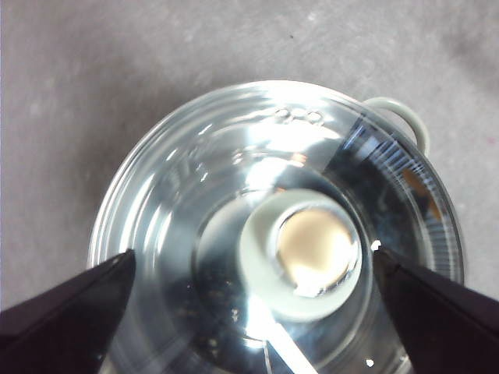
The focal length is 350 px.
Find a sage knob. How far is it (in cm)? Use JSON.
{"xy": [302, 250], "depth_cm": 17.8}
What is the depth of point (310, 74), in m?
0.429
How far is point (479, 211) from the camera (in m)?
0.412
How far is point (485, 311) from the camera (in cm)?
8.4
